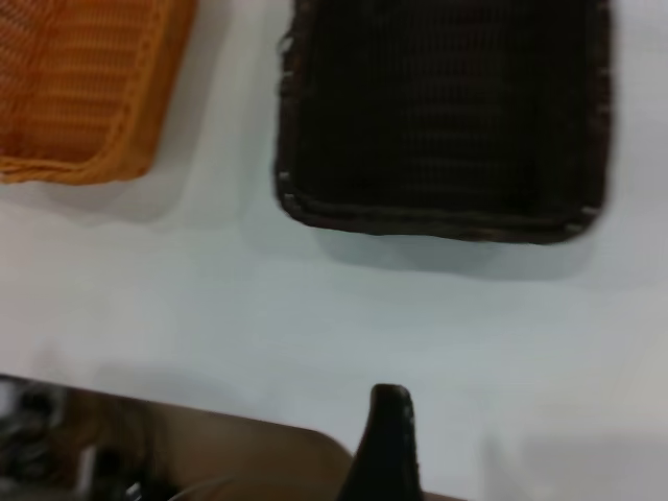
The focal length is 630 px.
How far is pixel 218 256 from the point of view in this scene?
19.51 inches

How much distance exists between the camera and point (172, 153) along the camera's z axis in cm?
52.9

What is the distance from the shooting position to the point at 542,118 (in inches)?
17.81

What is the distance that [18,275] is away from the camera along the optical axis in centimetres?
53.9

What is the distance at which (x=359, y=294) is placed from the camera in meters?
0.46

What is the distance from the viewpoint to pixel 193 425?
1.549 feet

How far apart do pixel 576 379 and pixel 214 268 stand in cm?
27.1

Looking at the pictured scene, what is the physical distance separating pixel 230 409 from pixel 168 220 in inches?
6.29

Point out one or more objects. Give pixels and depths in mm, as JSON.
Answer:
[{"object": "black basket", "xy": [444, 114], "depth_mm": 476}, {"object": "brown basket", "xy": [78, 84], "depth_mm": 561}]

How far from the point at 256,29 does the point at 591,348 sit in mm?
363

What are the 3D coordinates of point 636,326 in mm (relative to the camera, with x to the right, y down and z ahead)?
(198, 45, 411)

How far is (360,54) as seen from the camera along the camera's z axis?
494 millimetres

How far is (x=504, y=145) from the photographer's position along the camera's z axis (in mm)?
457

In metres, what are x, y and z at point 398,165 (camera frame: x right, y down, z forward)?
(0.052, -0.068, 0.473)

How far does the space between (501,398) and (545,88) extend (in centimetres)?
22.0
